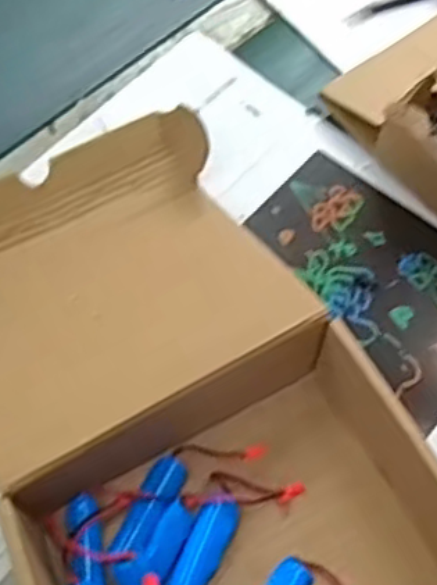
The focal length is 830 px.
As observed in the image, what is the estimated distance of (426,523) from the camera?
0.383 metres

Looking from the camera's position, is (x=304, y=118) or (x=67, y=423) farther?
(x=304, y=118)

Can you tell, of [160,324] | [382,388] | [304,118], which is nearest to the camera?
[382,388]

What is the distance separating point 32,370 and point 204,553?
11.3cm

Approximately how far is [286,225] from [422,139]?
88mm

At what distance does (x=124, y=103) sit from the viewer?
0.492 metres

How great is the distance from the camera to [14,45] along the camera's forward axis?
0.538m

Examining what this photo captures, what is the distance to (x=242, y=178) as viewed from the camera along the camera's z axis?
472mm

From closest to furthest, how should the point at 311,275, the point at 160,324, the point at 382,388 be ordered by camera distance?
the point at 382,388, the point at 160,324, the point at 311,275

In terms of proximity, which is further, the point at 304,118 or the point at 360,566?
the point at 304,118

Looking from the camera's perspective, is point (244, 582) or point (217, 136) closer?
point (244, 582)

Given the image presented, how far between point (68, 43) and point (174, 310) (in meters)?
0.235

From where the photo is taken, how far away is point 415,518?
384 millimetres

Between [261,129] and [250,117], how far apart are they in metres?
0.011

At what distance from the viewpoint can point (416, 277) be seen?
1.456 feet

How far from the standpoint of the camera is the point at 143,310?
0.411 m

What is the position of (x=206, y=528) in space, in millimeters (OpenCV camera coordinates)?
(-5, 103, 371)

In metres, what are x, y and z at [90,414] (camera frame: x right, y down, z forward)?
(-0.056, 0.053, 0.369)

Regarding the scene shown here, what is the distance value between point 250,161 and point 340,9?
131 millimetres

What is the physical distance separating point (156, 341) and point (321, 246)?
11.4cm

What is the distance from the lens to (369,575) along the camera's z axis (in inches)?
14.70

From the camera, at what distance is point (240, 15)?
52.9cm

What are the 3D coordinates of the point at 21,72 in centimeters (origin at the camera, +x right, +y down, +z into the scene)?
(-12.8, -14.2, 53.2)
